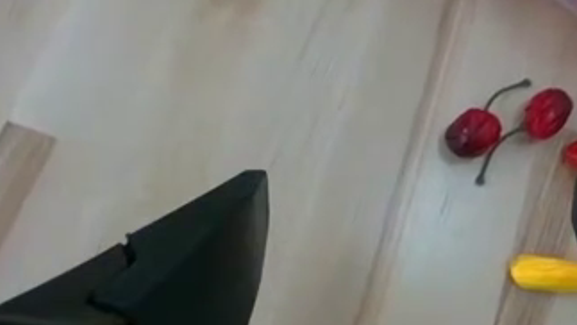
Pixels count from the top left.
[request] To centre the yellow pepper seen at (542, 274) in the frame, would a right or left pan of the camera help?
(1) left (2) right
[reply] 2
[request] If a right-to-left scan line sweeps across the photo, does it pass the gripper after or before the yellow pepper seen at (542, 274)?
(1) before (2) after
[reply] 2
